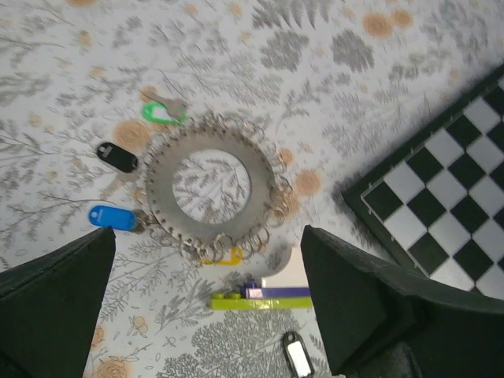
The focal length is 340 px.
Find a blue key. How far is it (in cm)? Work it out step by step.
Pixel: (105, 216)
Edge pixels: (89, 213), (137, 222)
Span in the image = √((137 - 89)² + (222 - 213)²) = 49 px
Physical span ≈ 5.1 cm
Distance from the camera = focal length × physical span / span in the image = 340 × 5.1 / 49 = 35.4 cm
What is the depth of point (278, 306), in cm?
31.4
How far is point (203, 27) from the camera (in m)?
0.42
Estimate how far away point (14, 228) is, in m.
0.34
